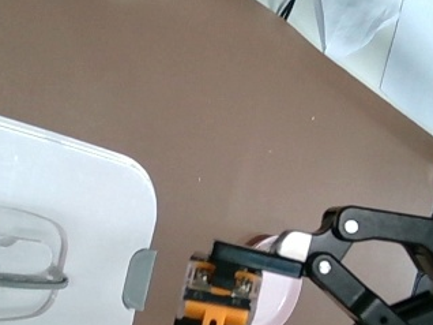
Question: What's the camera depth reading for the surface at [429, 246]?
Answer: 205 mm

Question: Estimate, in the real 3D scene, the distance from the surface at [429, 246] to the surface at [94, 0].
Answer: 550 mm

Question: Any idea how far the surface at [122, 298] is from the surface at [117, 77]?
Answer: 293 mm

Question: Which is closer: the surface at [94, 0], the surface at [396, 75]?
Answer: The surface at [94, 0]

Question: What distance separates the surface at [232, 84] from the surface at [396, 75]?
Answer: 536 mm

Question: Can you tell how far the surface at [36, 99] is from the camera?
Answer: 607 mm

